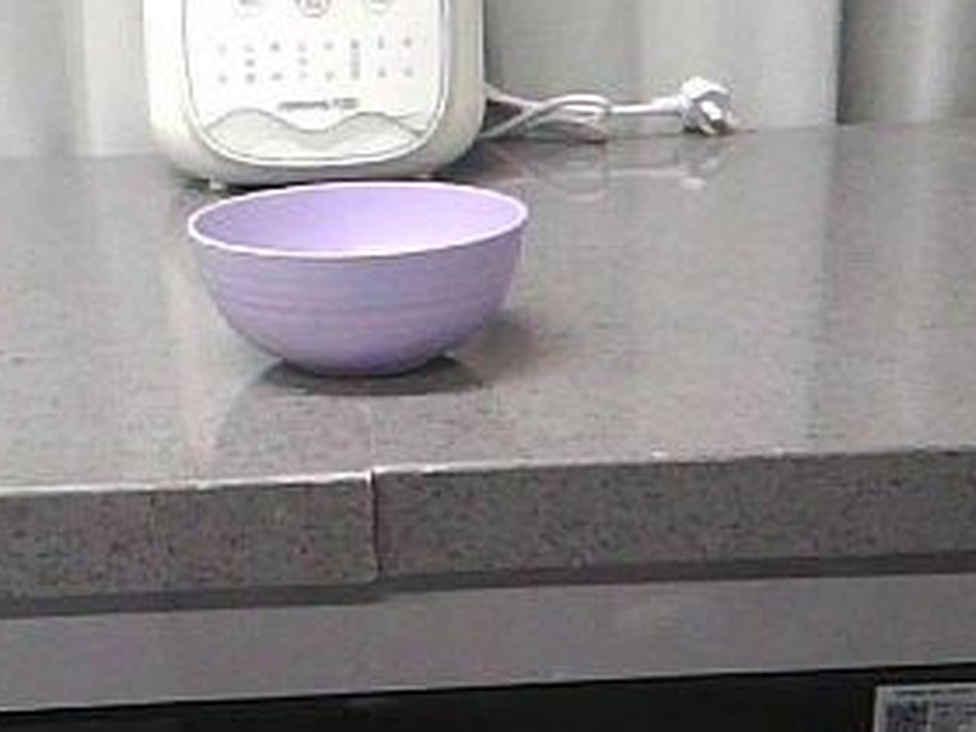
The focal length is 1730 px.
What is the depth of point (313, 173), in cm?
100.4
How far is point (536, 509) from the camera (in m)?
0.58
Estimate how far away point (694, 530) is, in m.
0.58
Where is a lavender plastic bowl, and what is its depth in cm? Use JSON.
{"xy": [351, 278], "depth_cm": 62.1}
